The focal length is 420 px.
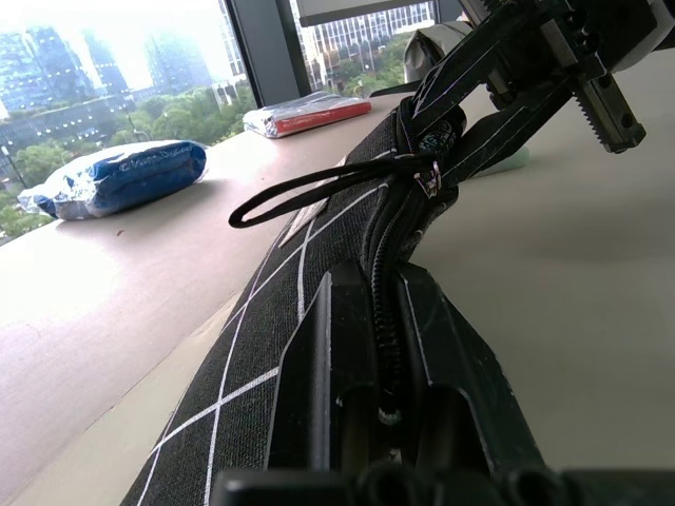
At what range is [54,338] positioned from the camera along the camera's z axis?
252 millimetres

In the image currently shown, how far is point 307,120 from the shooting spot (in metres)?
0.618

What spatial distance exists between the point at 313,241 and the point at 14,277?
37.1 cm

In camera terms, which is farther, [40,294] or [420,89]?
[40,294]

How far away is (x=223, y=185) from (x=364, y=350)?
43.3 centimetres

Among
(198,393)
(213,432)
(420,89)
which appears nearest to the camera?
(213,432)

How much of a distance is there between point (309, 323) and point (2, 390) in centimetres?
23.4

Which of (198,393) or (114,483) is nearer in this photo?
(198,393)

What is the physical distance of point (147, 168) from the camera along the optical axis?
0.452 meters

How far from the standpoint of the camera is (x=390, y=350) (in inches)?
2.86

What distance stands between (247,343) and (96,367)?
0.473 ft

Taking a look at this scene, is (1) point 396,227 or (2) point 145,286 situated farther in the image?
(2) point 145,286

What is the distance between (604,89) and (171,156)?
17.23 inches

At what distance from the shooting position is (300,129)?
622 millimetres

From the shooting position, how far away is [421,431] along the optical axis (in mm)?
63

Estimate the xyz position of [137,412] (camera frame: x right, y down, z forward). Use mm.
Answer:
(-87, 67, 179)

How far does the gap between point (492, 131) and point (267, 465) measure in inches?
5.33

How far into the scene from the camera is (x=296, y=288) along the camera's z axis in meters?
0.116

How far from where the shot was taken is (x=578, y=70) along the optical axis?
14.6 centimetres

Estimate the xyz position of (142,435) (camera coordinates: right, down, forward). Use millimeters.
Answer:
(-79, 72, 166)

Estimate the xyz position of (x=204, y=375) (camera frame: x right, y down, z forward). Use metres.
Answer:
(-0.043, 0.037, 0.132)

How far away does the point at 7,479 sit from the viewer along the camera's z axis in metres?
0.163

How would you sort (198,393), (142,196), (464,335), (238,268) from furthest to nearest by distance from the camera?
1. (142,196)
2. (238,268)
3. (198,393)
4. (464,335)
